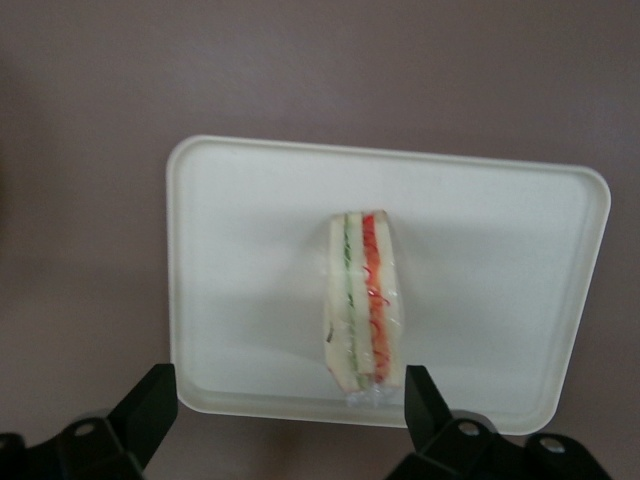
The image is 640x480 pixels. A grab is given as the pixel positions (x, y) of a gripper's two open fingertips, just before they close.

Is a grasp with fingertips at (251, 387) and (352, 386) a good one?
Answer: No

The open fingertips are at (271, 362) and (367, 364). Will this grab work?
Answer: No

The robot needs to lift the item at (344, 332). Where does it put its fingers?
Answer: [[309, 340], [417, 326]]

